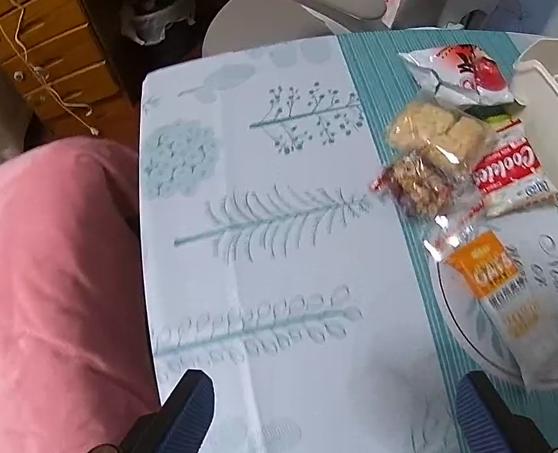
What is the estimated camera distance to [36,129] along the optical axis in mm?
1260

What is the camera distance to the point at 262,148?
1.146 feet

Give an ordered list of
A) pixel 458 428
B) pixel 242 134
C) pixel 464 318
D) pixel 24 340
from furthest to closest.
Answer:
pixel 24 340 → pixel 242 134 → pixel 464 318 → pixel 458 428

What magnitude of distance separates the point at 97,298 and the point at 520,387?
49.9 cm

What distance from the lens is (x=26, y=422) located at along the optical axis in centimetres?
38.5

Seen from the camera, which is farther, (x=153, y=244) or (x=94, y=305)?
(x=94, y=305)

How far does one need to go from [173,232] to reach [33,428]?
1.091ft

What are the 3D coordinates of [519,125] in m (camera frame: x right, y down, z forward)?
(0.210, -0.097, 0.302)

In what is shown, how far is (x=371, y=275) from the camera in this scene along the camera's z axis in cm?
29.3

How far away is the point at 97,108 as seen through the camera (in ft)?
4.006

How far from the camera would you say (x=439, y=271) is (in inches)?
11.42

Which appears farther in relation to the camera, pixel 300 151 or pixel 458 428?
pixel 300 151

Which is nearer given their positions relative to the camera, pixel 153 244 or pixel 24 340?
pixel 153 244

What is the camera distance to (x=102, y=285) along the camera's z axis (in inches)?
20.04

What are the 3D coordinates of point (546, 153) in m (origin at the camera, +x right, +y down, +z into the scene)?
(0.242, -0.076, 0.304)

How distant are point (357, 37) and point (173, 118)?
0.717 ft

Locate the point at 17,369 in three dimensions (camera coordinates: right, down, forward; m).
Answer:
(-0.349, 0.170, 0.413)

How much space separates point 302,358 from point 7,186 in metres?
0.538

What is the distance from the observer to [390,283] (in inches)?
11.39

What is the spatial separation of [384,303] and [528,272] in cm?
13.1

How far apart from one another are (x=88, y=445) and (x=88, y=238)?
0.273 meters

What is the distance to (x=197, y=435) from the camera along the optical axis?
100 mm

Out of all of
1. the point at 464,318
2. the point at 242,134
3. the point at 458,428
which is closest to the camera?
the point at 458,428
